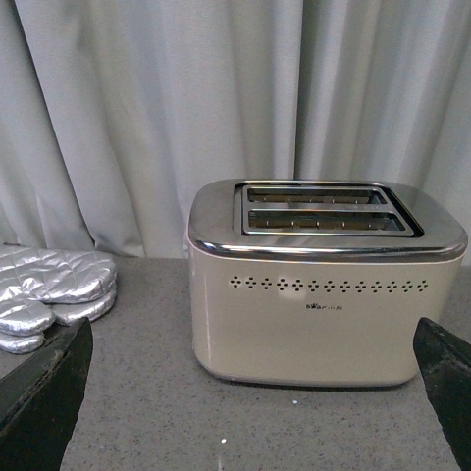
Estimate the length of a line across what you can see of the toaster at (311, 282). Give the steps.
Real span ≈ 23.1 cm
Edges: (191, 281), (451, 285)
Apparent span = √((451 - 191)² + (285 - 281)²) = 260 px
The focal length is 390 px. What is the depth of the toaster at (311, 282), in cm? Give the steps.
Depth = focal length · real span / apparent span = 390 · 23.1 / 260 = 34.6 cm
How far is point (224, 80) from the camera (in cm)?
48.3
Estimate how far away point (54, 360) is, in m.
0.080
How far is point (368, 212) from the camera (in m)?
0.372
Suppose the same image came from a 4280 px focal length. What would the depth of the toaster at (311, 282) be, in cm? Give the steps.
Depth = focal length · real span / apparent span = 4280 · 23.1 / 260 = 380.3 cm
